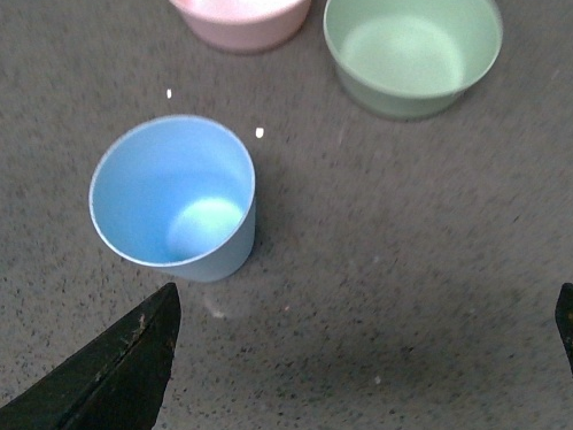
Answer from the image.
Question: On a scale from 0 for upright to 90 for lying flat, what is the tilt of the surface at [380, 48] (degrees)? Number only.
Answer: 88

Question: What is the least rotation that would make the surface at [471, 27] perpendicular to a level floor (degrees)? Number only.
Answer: 22

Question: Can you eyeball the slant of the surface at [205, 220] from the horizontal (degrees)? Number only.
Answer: 9

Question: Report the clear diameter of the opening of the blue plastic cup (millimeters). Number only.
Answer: 71

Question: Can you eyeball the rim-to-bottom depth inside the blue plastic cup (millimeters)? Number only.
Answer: 78

